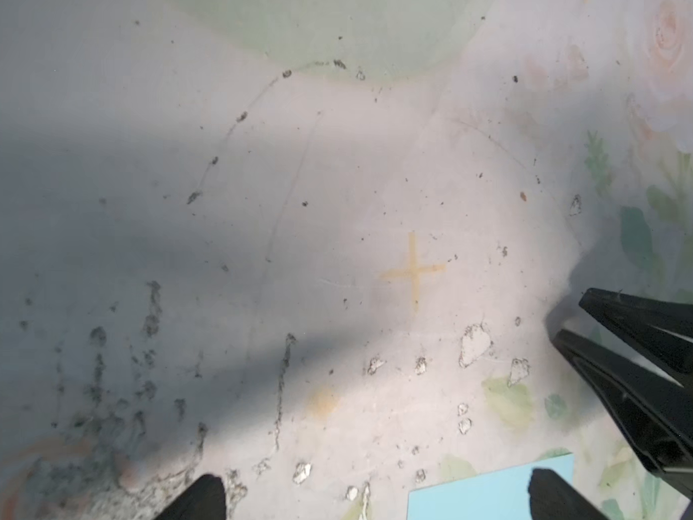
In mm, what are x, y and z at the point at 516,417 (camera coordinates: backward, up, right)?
(-169, -80, 93)

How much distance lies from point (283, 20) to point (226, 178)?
0.183ft

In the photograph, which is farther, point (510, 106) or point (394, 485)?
point (510, 106)

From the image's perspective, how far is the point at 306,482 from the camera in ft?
0.42

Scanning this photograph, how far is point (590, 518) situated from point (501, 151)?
0.14 m

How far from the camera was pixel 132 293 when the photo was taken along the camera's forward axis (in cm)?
11.0

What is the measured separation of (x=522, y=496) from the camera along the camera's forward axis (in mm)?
171

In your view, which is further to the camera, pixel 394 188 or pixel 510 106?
pixel 510 106

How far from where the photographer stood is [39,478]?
0.331 feet

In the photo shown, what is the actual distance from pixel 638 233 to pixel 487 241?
0.13m

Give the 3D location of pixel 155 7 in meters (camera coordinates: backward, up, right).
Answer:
(-0.113, 0.071, -0.056)

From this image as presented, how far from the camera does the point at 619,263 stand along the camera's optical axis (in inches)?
7.91

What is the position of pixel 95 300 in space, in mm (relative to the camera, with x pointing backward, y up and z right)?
(-107, -11, -73)

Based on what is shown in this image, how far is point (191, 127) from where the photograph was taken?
11.6 cm

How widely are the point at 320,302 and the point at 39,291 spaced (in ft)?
0.27

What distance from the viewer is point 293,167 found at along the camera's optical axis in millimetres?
127

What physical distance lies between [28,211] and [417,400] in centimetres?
14.6

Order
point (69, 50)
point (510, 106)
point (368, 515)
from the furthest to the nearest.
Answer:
point (510, 106) > point (368, 515) > point (69, 50)

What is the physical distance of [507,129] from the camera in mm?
164

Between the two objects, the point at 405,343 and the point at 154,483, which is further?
the point at 405,343

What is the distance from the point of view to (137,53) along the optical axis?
0.11 m

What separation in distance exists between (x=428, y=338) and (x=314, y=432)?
0.200 ft

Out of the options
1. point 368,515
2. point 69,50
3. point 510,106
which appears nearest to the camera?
point 69,50
